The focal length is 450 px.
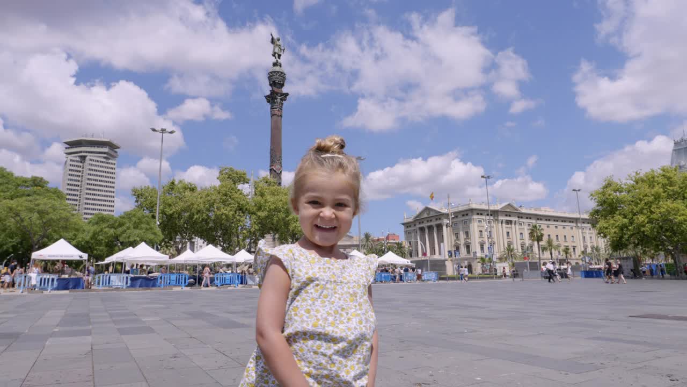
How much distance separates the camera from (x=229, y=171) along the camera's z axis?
47625 millimetres

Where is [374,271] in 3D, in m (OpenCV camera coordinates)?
(0.13, 0.33, 1.88)

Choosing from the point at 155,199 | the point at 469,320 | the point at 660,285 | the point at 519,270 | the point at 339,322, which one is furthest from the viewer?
the point at 519,270

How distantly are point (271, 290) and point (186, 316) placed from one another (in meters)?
9.40

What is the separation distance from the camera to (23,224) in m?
32.5

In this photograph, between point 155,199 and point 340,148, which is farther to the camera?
point 155,199

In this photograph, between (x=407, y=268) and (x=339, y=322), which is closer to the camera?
(x=339, y=322)

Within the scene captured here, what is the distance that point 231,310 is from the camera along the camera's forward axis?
38.2ft

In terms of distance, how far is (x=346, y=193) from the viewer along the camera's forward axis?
180 centimetres

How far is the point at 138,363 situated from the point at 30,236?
114 ft

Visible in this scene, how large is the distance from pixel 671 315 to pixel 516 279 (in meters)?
40.7

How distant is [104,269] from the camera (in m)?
44.2

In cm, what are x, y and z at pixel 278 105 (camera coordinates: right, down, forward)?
(-670, -907, 4606)

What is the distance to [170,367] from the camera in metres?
4.73

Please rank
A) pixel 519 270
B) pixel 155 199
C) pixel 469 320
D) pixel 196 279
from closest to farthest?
1. pixel 469 320
2. pixel 196 279
3. pixel 155 199
4. pixel 519 270

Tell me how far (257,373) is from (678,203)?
42147mm

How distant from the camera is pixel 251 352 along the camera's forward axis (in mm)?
5410

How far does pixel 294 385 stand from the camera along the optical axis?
60.0 inches

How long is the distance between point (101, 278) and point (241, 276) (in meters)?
8.99

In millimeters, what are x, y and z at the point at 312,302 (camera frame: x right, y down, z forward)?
(-117, 404, 1669)

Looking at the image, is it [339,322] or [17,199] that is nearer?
[339,322]

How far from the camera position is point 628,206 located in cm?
3775

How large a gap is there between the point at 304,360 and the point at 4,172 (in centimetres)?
5565
